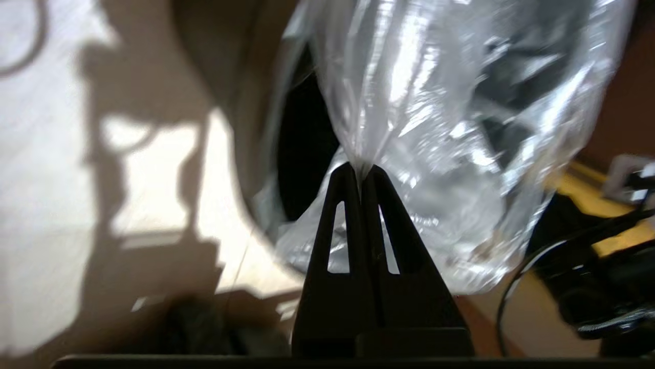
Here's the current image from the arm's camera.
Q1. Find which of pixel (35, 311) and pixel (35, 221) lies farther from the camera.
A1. pixel (35, 311)

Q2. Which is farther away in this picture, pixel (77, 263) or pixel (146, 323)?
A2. pixel (146, 323)

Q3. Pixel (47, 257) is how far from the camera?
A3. 401 millimeters

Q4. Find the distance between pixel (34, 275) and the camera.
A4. 405 millimeters

